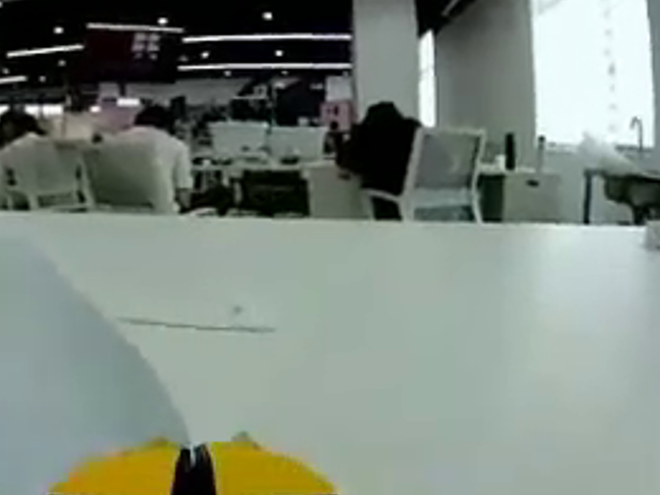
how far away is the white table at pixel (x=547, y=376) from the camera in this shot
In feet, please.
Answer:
That's 1 ft.
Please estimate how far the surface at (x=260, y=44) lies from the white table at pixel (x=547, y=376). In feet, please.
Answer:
Around 18 ft.
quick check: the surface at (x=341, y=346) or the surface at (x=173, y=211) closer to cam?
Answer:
The surface at (x=341, y=346) is closer to the camera.
